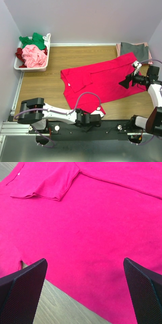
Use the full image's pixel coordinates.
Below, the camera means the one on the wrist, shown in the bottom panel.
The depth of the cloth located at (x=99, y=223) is 12 inches.
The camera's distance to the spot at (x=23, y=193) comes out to 15 inches.
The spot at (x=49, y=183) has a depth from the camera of 14 inches.
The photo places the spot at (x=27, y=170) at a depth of 16 inches.
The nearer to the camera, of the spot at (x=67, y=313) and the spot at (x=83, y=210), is the spot at (x=67, y=313).
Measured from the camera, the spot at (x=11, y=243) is 14 inches away.
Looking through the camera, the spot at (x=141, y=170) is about 12 inches away.
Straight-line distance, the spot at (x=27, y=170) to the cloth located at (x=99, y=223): 11 inches.
